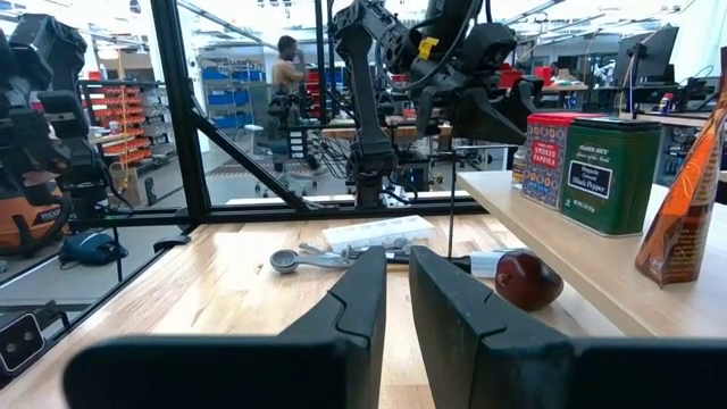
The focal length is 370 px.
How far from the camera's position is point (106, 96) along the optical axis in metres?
3.570

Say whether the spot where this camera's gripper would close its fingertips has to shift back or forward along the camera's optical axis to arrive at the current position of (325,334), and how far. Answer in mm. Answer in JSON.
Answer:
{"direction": "back", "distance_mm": 51}

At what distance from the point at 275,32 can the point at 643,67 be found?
4014 millimetres

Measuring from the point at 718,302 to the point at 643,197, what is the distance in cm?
9.3

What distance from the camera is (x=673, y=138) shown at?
128.72 inches

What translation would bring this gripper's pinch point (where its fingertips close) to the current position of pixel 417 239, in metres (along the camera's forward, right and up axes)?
(0.531, 0.086, -0.042)

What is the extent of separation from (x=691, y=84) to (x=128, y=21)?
19.369 feet

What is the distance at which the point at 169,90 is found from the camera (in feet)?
2.216

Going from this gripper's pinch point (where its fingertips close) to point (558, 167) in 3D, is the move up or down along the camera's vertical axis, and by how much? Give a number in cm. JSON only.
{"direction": "up", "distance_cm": 5.1}

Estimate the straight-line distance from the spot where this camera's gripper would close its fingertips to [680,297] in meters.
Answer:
0.177

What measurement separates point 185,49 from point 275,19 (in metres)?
4.297

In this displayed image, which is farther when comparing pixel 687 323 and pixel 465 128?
pixel 465 128

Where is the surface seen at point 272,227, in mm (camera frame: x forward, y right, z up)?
(726, -177, -46)

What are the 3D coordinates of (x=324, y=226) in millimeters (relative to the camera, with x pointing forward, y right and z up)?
(722, -74, -43)

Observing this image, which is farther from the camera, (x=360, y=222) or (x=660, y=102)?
(x=660, y=102)

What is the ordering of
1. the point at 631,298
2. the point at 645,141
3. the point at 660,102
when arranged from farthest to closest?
the point at 660,102 > the point at 645,141 > the point at 631,298

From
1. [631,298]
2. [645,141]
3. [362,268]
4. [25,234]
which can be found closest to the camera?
[362,268]

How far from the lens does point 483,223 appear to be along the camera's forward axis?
702mm

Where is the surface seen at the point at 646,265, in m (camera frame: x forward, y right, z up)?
(0.211, 0.165, -0.035)

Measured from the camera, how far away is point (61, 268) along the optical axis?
2.716 metres

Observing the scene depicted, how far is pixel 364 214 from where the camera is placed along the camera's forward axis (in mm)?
764

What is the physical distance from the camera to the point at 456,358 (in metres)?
0.069

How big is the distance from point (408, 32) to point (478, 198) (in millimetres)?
254

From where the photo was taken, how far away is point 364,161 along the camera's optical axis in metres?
0.724

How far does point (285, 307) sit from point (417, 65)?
1.168 ft

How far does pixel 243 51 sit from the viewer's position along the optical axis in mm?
4499

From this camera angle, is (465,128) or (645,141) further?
(465,128)
